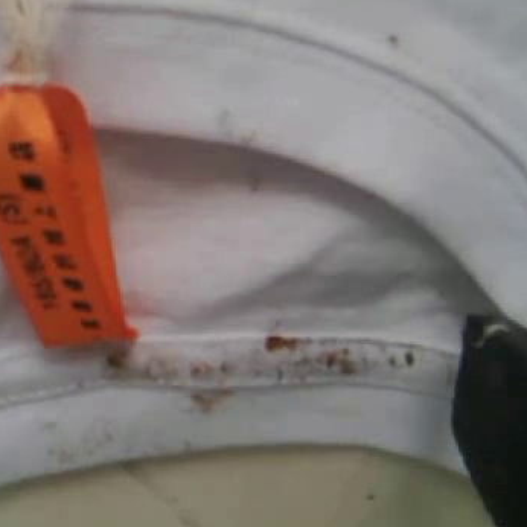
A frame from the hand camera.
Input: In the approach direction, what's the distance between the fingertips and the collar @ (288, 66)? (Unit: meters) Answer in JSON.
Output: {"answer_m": 0.012}
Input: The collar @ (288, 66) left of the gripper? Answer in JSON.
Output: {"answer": false}
